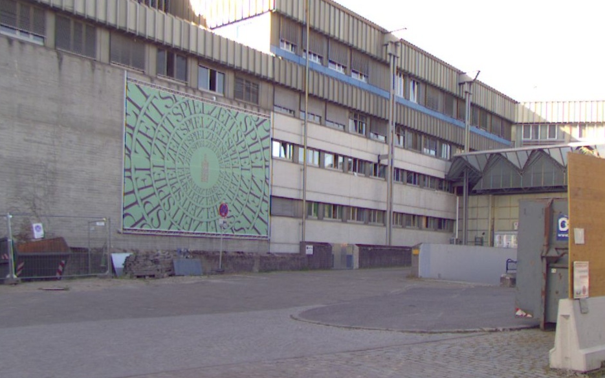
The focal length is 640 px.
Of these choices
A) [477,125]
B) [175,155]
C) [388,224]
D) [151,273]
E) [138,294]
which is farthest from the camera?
[477,125]

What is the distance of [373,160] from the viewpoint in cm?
4340

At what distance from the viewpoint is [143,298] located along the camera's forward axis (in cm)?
1583

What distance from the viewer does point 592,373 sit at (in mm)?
8756

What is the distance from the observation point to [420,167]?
4782 cm

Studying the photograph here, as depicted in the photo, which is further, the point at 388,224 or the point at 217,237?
the point at 388,224

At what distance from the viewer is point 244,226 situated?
32.9 m

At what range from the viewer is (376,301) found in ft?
57.5

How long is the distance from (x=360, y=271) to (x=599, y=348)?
2202 centimetres

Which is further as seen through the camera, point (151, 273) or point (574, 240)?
point (151, 273)

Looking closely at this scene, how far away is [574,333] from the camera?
900 cm

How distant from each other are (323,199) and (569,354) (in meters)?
29.6

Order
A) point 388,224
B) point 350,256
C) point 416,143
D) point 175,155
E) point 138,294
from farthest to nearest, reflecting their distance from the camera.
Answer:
point 416,143 > point 388,224 > point 350,256 > point 175,155 > point 138,294

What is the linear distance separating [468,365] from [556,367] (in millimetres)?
1286

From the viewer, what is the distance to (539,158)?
46620 mm

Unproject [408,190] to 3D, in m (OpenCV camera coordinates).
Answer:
(7.55, 0.17, 46.36)

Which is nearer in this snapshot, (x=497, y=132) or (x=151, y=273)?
(x=151, y=273)

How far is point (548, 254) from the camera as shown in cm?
1311

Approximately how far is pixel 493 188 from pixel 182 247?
40.5 metres

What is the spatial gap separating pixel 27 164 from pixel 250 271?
398 inches

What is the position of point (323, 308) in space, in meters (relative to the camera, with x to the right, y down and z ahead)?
(0.51, 2.79, 15.42)

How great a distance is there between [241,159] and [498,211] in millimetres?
26383

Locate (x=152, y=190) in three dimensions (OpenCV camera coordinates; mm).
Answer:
(-6673, 86, 28391)
